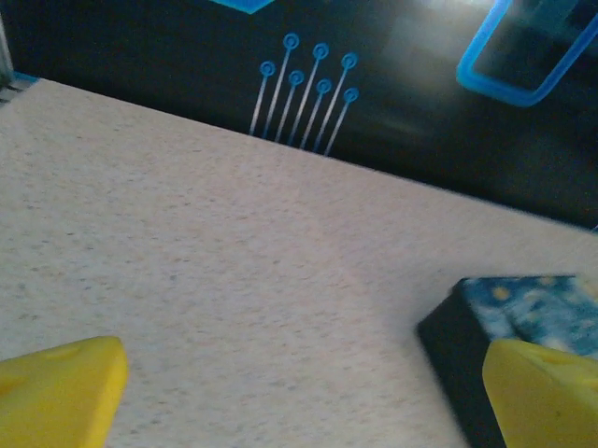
The distance between the lens and the point at column 59, row 370 is 7.1 centimetres.
In terms of distance to the camera, between the point at column 358, row 222 and the point at column 354, row 300 the larger belongs to the point at column 358, row 222.
The segment joining the point at column 191, row 94 and the point at column 358, row 222 has a length of 27.7 centimetres.
